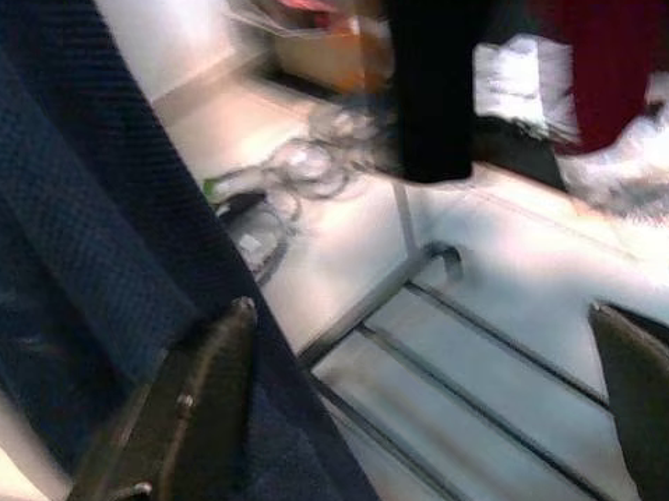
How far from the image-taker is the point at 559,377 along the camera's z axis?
0.783m

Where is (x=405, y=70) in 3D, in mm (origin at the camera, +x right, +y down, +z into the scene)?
(38, -95, 294)

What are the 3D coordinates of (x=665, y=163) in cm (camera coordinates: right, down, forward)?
(57.8, -15.1, 94.2)

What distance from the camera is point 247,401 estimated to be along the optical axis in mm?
107

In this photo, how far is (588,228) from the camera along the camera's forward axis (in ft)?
3.151

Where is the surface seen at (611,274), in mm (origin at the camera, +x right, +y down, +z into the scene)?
(449, 39, 886)

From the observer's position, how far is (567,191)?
103.1 cm

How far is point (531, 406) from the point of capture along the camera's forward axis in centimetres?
77.4

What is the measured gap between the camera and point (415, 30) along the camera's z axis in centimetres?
28.2

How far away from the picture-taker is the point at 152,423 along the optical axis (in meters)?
0.072

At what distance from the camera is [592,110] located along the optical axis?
0.311 metres

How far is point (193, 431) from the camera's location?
2.93 inches
